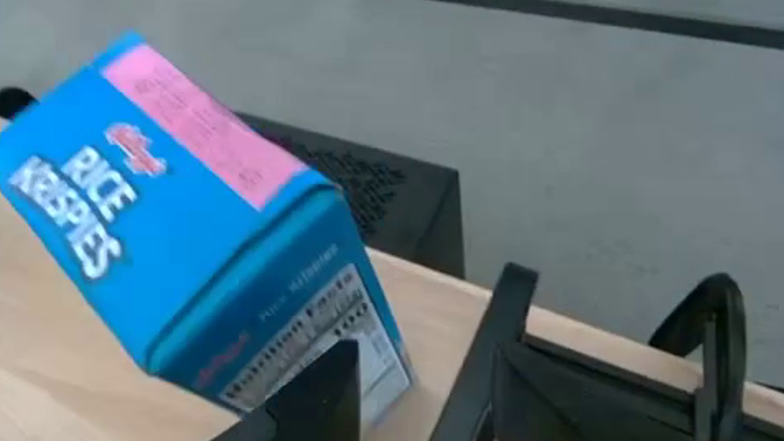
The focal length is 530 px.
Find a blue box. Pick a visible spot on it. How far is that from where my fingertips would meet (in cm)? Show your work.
Where the fingertips would meet: pixel (429, 365), depth ≈ 10.9 cm
Blue box: pixel (191, 221), depth ≈ 9.2 cm
Ahead = object depth - fingertip depth = 9.2 - 10.9 = -1.7 cm
Right of the fingertips ≈ -4.3 cm
Down from the fingertips ≈ -2.8 cm
Distance = sqrt(ahead^2 + right^2 + down^2) = sqrt((-1.7)^2 + (-4.3)^2 + (-2.8)^2) = 5.4 cm
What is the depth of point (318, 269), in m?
0.108
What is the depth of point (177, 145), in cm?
9.9
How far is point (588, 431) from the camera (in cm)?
6.6
